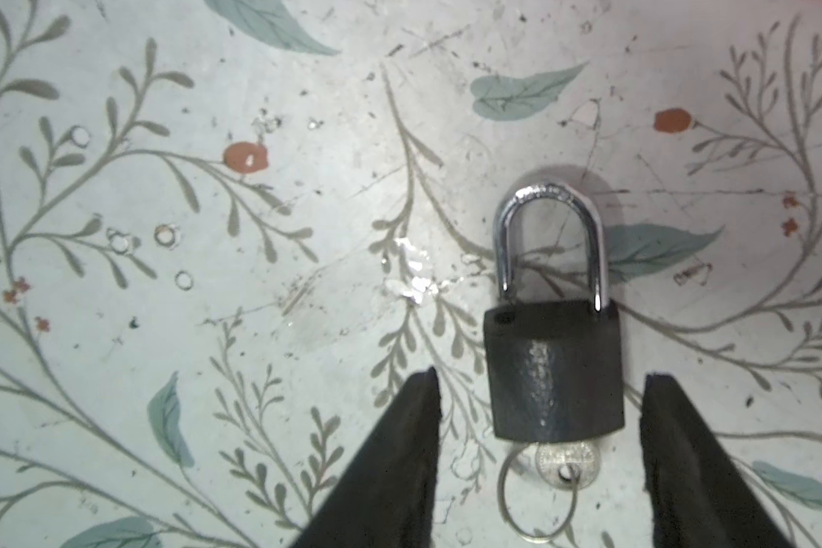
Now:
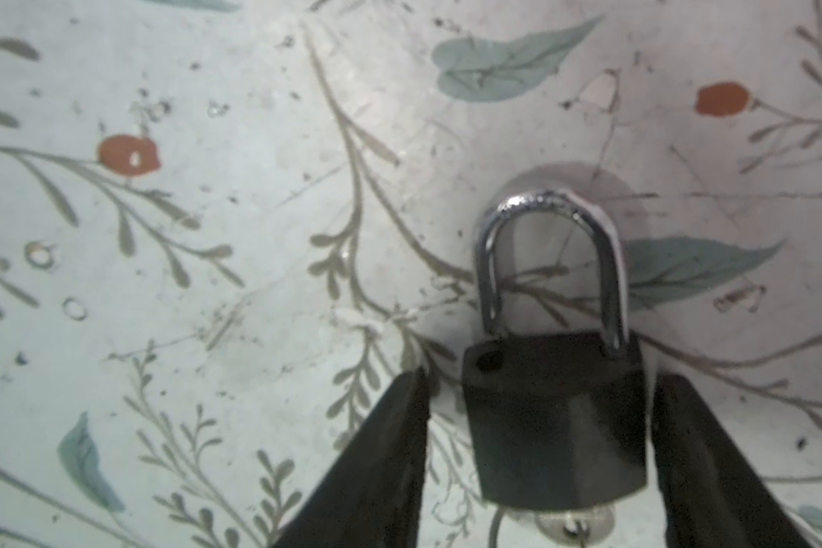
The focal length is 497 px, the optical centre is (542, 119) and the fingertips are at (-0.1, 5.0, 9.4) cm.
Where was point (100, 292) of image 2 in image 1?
[206, 266]
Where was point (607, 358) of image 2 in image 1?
[594, 319]
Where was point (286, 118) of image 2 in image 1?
[364, 131]
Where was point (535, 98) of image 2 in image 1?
[541, 118]
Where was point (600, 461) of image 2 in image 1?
[590, 401]
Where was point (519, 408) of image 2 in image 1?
[526, 353]
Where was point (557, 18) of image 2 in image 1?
[556, 63]
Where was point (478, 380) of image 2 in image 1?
[496, 330]
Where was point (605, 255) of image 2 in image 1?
[592, 235]
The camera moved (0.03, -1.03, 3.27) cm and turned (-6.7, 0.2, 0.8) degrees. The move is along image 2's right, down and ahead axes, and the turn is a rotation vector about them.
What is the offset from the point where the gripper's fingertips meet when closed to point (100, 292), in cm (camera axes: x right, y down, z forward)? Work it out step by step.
In image 1: (206, 266)
Lens distortion: small
Without the rotation = (206, 266) rotated by (6.7, -0.2, -0.8) degrees = (214, 209)
Disparity in x = 214 - 100 = 114 px
Pixels from centre = 214 - 542 = -328 px
Depth = (focal length × move right - pixels from centre × move ahead) / disparity = (497 × 0.03 - (-328) × 3.27) / 114 = (14.91 - (-1072.56)) / 114 = 1087.47 / 114 = 9.5 cm
Right of the camera ≈ -8.5 cm
Down from the camera ≈ 3.1 cm
Offset = (right, down, depth) - fingertips = (-8.5, 3.1, 9.5) - (-0.1, 5.0, 9.4) = (-8.4, -1.9, 0.1) cm
Between the fingers? no
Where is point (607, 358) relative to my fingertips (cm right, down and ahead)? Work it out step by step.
In image 1: (594, 319)
Lens distortion: small
Without the rotation = (594, 319) rotated by (6.7, -0.2, -0.8) degrees = (593, 253)
Disparity in y = 253 - 358 = -105 px
Pixels from centre = 253 - 119 = 134 px
Depth = (focal length × move down - pixels from centre × move ahead) / disparity = (497 × (-1.03) - 134 × 3.27) / (-105) = (-511.91 - 438.18) / (-105) = -950.09 / (-105) = 9.0 cm
Right of the camera ≈ 1.2 cm
Down from the camera ≈ 4.1 cm
Offset = (right, down, depth) - fingertips = (1.2, 4.1, 9.0) - (-0.1, 5.0, 9.4) = (1.3, -0.9, -0.4) cm
Between the fingers? maybe
